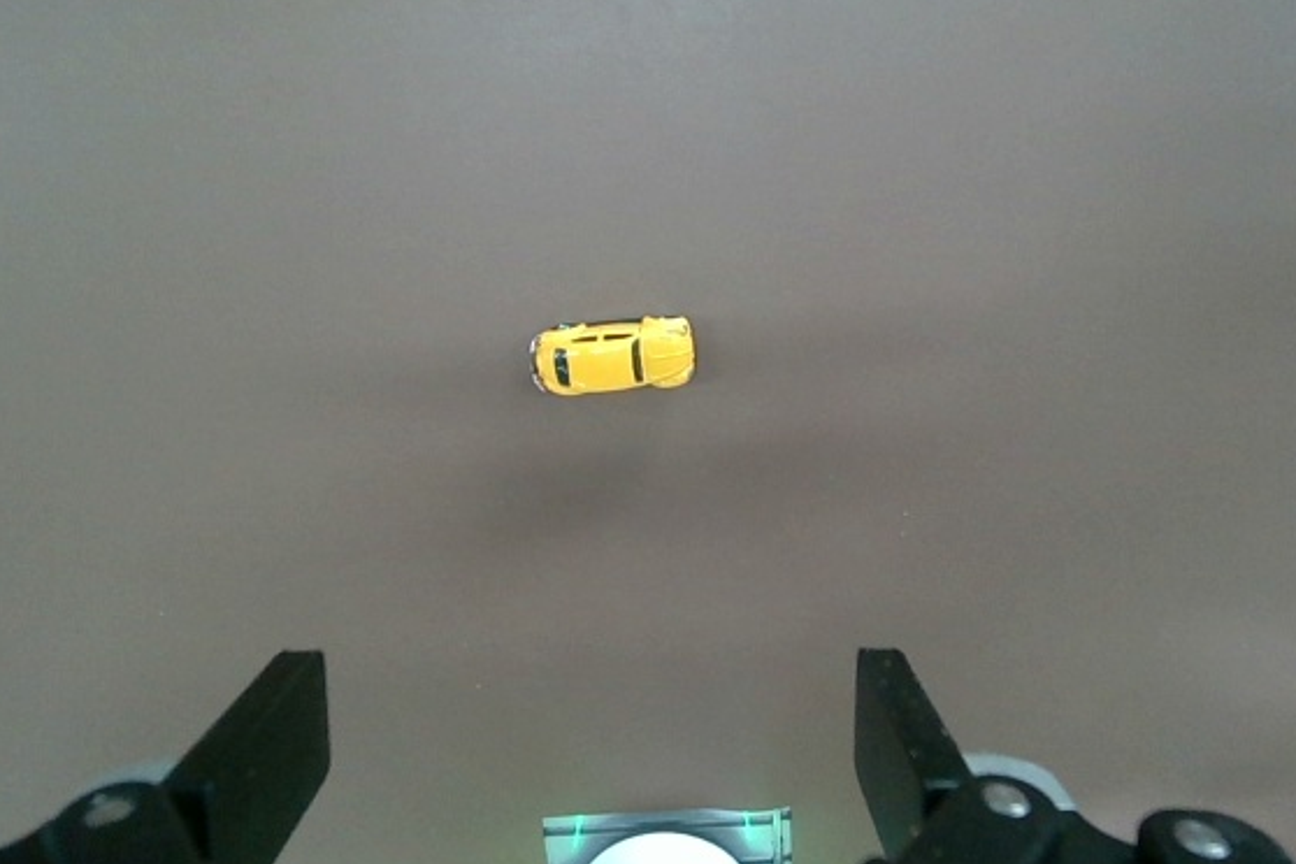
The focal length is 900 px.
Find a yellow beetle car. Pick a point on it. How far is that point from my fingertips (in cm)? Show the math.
Where the fingertips would meet: at (594, 668), depth ~ 16.4 cm
Yellow beetle car: at (614, 354), depth ~ 58.5 cm
Ahead = object depth - fingertip depth = 58.5 - 16.4 = 42.1 cm
Right of the fingertips ~ -1.3 cm
Down from the fingertips ~ -4.5 cm
Straight-line distance = sqrt(ahead**2 + right**2 + down**2) = sqrt(42.1**2 + (-1.3)**2 + (-4.5)**2) = 42.4 cm
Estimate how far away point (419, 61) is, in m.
0.580
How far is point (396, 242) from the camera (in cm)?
60.6
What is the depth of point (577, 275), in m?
0.611
